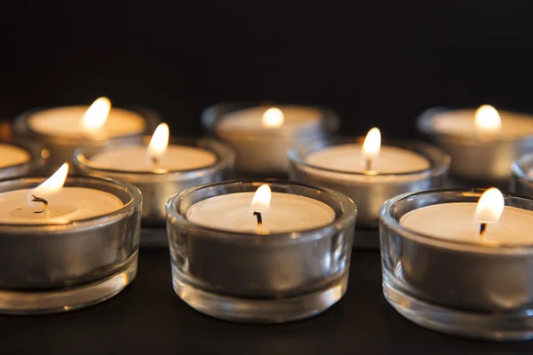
* **the white wax at pixel (272,221) / the glass candle holder at pixel (259,259) distance:** 2.8 cm.
* **range the glass rim at pixel (263,238) to point (496,153):** 13.5 cm.
* **depth to the glass rim at pixel (263,238):** 28.9 cm.
* **lens-to-glass candle holder at pixel (259,259) distance:** 29.1 cm.
* **camera range gap point (496,153) over point (76,260):** 9.7 cm.
